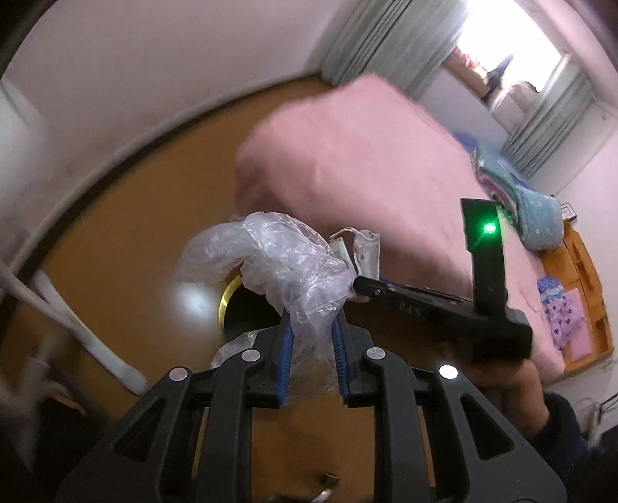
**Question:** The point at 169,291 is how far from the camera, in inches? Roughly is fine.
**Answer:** That's 23 inches.

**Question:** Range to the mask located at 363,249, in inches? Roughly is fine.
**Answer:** About 9 inches.

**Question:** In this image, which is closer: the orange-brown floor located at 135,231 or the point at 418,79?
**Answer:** It's the orange-brown floor located at 135,231.

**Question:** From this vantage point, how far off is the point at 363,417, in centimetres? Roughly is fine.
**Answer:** It's 63 centimetres away.

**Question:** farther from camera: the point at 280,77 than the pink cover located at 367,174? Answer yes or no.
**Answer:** yes

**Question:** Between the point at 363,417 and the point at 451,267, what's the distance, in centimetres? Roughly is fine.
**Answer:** About 56 centimetres.

